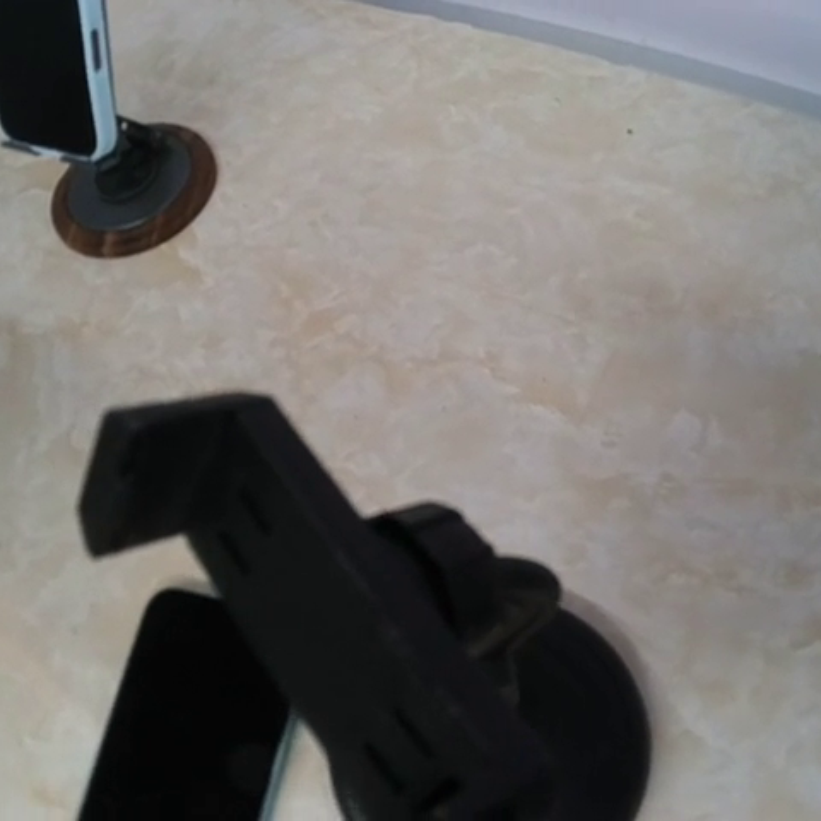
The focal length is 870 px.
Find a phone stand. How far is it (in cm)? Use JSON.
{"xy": [120, 206], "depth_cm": 43.5}
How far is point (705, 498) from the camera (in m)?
0.333
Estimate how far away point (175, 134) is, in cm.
45.9
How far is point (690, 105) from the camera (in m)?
0.435
